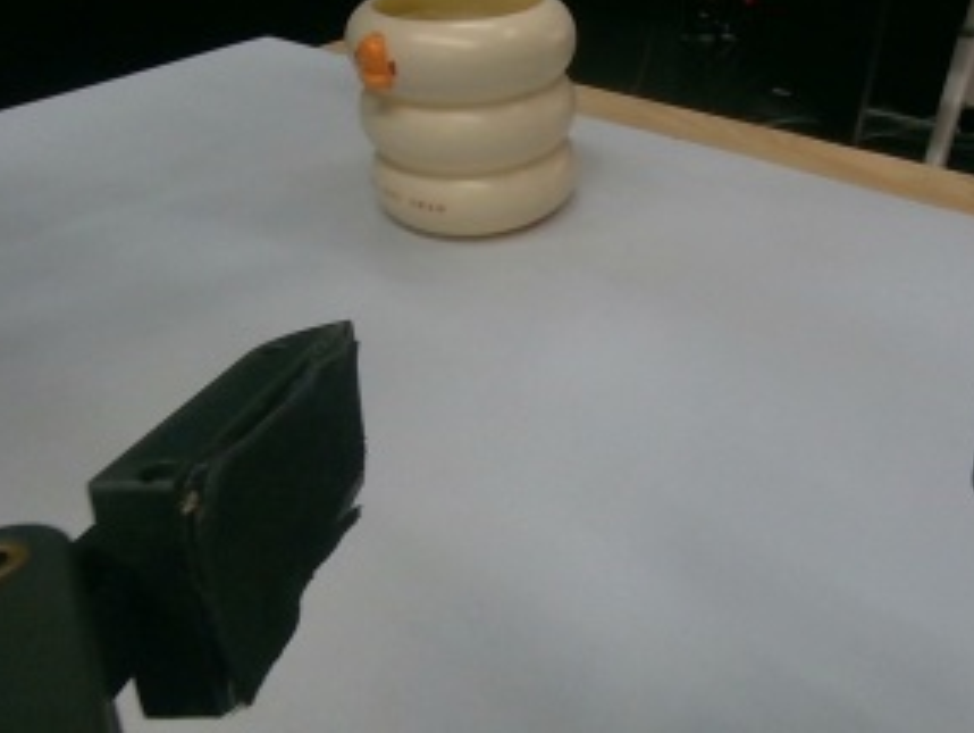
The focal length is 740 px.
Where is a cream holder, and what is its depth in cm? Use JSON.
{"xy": [461, 42], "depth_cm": 29.9}
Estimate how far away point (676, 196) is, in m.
0.39
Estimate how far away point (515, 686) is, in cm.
18.1
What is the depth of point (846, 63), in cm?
165.9
